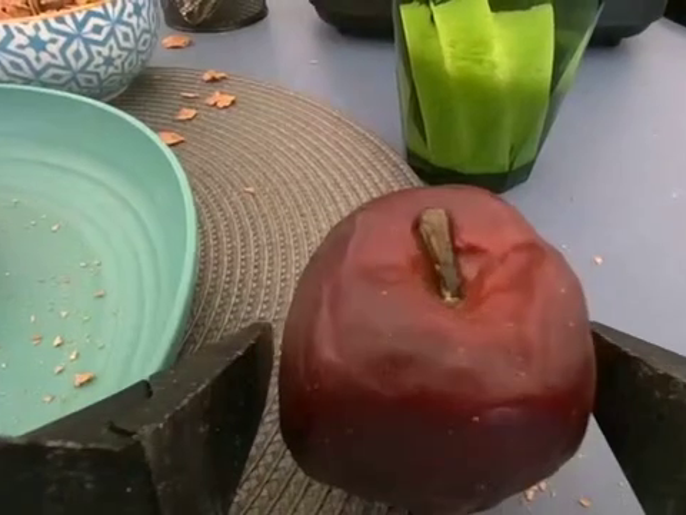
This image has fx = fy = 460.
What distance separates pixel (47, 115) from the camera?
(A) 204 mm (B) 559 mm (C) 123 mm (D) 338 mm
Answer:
A
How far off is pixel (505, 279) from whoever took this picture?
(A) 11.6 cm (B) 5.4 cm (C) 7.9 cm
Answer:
C
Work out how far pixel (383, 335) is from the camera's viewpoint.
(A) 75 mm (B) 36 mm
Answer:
A
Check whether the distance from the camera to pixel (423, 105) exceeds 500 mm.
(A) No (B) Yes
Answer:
A
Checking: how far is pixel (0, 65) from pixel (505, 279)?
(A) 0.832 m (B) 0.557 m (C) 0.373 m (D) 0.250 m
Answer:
D
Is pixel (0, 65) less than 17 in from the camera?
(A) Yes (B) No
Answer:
A
